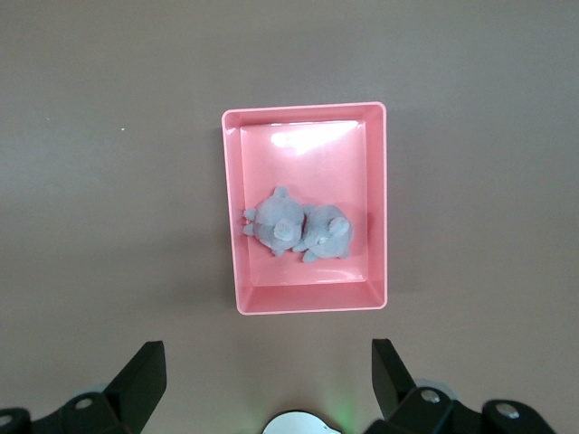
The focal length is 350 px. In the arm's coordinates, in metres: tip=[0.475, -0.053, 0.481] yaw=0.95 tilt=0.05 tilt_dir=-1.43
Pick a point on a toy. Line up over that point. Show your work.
Toy: at (299, 231)
Where the gripper would land: (291, 217)
Error right in the image ≈ 0.014 m
Error up in the image ≈ -0.026 m
Image right, in the arm's axes = (cos(yaw), sin(yaw)) = (cos(0.95), sin(0.95)) = (0.582, 0.813)
Image up, in the arm's axes = (-sin(yaw), cos(yaw)) = (-0.813, 0.582)
Move = error right × image right + error up × image up = 0.014 × (0.582, 0.813) + (-0.026) × (-0.813, 0.582) = (0.029, -0.004) m
Goal = tip + move = (0.475, -0.053) + (0.029, -0.004) = (0.504, -0.057) m
Distance to move = √(0.029² + (-0.004)²) = 0.029 m
Lined up before moving (within 0.02 m)? 0.029 ≥ 0.02, so no
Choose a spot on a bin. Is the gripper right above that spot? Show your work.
Bin: at (234, 216)
Where the gripper would land: (291, 217)
Error right in the image ≈ -0.091 m
Error up in the image ≈ 0.003 m
Image right, in the arm's axes = (cos(yaw), sin(yaw)) = (cos(0.95), sin(0.95)) = (0.582, 0.813)
Image up, in the arm's axes = (-sin(yaw), cos(yaw)) = (-0.813, 0.582)
Move = error right × image right + error up × image up = -0.091 × (0.582, 0.813) + 0.003 × (-0.813, 0.582) = (-0.055, -0.072) m
Goal = tip + move = (0.475, -0.053) + (-0.055, -0.072) = (0.420, -0.125) m
Distance to move = √((-0.055)² + (-0.072)²) = 0.091 m
Lined up (within 0.02 m)? 0.091 ≥ 0.02, so no
